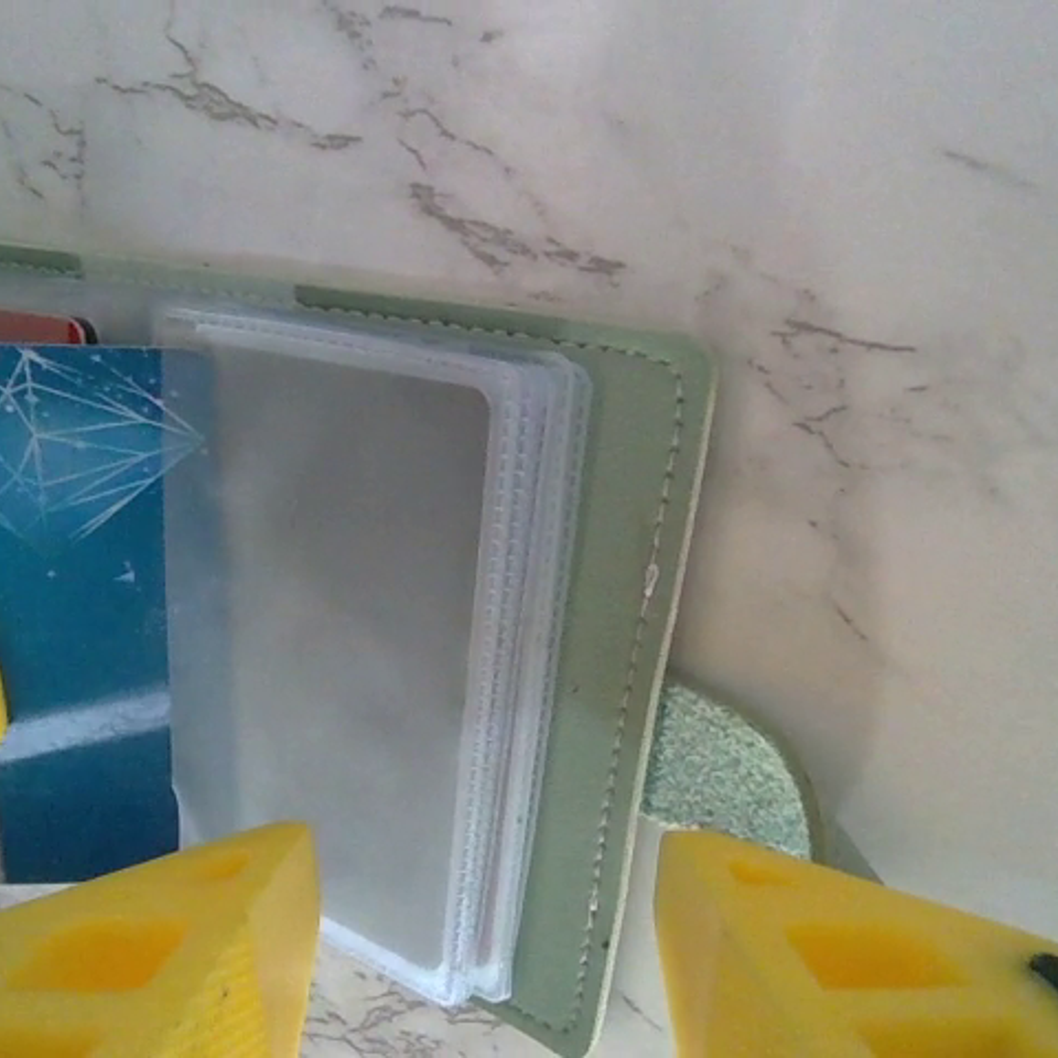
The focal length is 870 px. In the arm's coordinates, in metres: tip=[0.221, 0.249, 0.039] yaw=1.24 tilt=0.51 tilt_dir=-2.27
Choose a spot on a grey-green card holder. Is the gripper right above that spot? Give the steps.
Grey-green card holder: pixel (642, 662)
Where the gripper would land: (587, 753)
Error right in the picture ~ 0.007 m
Error up in the picture ~ 0.014 m
Picture right, in the arm's axes = (cos(yaw), sin(yaw)) = (cos(1.24), sin(1.24)) = (0.325, 0.946)
Picture up, in the arm's axes = (-sin(yaw), cos(yaw)) = (-0.946, 0.325)
Move = error right * picture right + error up * picture up = 0.007 * (0.325, 0.946) + 0.014 * (-0.946, 0.325) = (-0.011, 0.011) m
Target = tip + move = (0.221, 0.249) + (-0.011, 0.011) = (0.210, 0.260) m
Distance to move = sqrt((-0.011)**2 + 0.011**2) = 0.016 m
Lined up (within 0.02 m)? 0.016 < 0.02, so yes
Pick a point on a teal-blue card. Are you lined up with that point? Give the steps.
Teal-blue card: pixel (20, 574)
Where the gripper would land: (587, 753)
Error right in the picture ~ -0.076 m
Error up in the picture ~ 0.021 m
Picture right, in the arm's axes = (cos(yaw), sin(yaw)) = (cos(1.24), sin(1.24)) = (0.325, 0.946)
Picture up, in the arm's axes = (-sin(yaw), cos(yaw)) = (-0.946, 0.325)
Move = error right * picture right + error up * picture up = -0.076 * (0.325, 0.946) + 0.021 * (-0.946, 0.325) = (-0.045, -0.065) m
Target = tip + move = (0.221, 0.249) + (-0.045, -0.065) = (0.176, 0.184) m
Distance to move = sqrt((-0.045)**2 + (-0.065)**2) = 0.079 m
Lined up (within 0.02 m)? 0.079 >= 0.02, so no
